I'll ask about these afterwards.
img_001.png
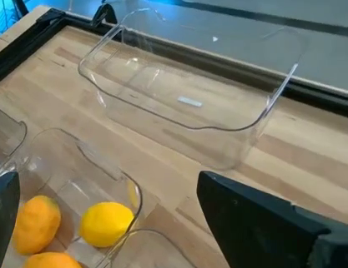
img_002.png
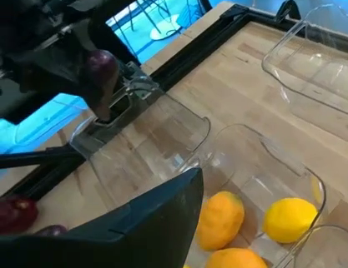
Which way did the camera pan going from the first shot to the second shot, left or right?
left
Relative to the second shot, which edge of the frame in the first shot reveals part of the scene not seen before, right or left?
right
